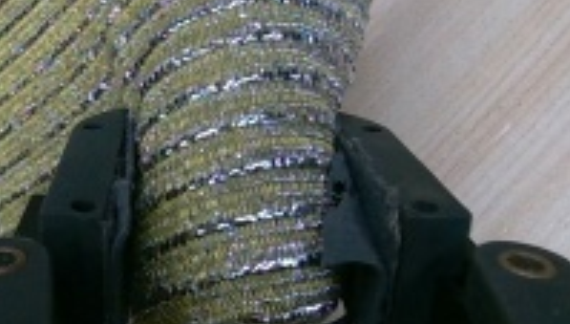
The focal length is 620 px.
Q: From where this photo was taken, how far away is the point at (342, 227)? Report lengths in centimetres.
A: Maybe 8.8 cm.
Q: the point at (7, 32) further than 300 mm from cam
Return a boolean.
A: False
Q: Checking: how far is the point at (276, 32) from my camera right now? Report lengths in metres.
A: About 0.093 m from the camera.
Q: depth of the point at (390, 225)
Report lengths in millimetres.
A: 81 mm or so.
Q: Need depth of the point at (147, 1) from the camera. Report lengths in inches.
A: Roughly 3.9 in from the viewpoint.
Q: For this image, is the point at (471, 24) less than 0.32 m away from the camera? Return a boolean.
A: True
